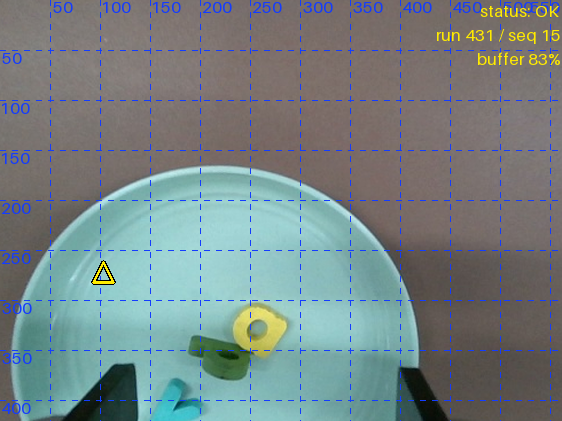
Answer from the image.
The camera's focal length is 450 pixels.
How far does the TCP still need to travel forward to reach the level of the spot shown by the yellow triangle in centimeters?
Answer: 6.7 cm
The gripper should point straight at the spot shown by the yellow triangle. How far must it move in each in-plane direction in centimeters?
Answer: left 8.9 cm, then up 2.3 cm
